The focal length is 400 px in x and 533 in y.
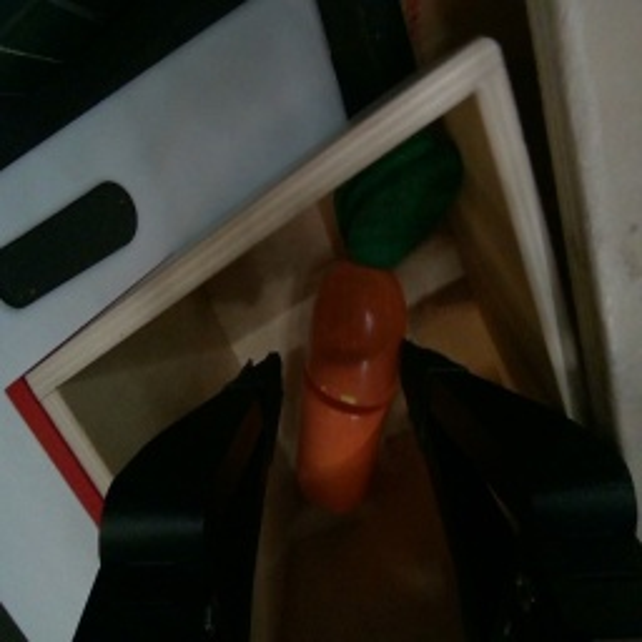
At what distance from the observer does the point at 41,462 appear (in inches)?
8.31

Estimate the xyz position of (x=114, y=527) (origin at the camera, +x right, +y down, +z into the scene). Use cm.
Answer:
(-3.7, 2.8, 7.0)

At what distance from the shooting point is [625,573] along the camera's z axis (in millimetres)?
67

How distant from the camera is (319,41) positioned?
0.525 feet

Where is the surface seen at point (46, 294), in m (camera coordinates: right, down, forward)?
(-0.132, -0.010, 0.188)

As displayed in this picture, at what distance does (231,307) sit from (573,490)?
0.147 metres

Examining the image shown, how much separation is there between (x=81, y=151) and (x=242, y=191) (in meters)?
0.073

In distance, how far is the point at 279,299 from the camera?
7.23 inches

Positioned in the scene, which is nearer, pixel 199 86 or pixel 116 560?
pixel 116 560

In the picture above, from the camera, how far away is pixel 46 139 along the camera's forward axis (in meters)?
0.172

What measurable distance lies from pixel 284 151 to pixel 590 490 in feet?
0.464

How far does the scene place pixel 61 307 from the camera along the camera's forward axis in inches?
7.50

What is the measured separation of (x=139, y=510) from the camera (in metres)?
0.071

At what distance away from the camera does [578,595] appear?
0.065m

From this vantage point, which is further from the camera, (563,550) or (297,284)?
(297,284)

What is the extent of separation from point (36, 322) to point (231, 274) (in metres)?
0.101
